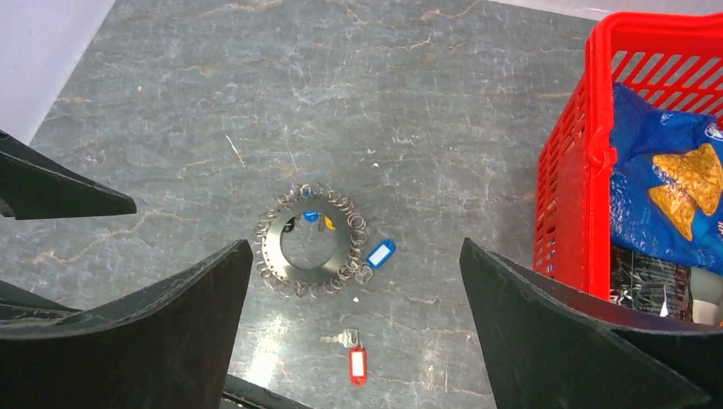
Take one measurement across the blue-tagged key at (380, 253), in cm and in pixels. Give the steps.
True size ≈ 4.9 cm
Endpoints: (369, 265), (393, 241)
Size in the image = sqrt((393 - 369)^2 + (265 - 241)^2) = 34 px
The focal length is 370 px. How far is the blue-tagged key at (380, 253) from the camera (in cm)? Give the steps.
Depth = focal length * true size / size in the image = 370 * 4.9 / 34 = 53.3 cm
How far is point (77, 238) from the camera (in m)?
0.583
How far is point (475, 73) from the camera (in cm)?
59.8
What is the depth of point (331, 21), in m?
0.656
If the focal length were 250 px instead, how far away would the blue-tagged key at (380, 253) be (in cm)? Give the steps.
Depth = focal length * true size / size in the image = 250 * 4.9 / 34 = 36.0 cm
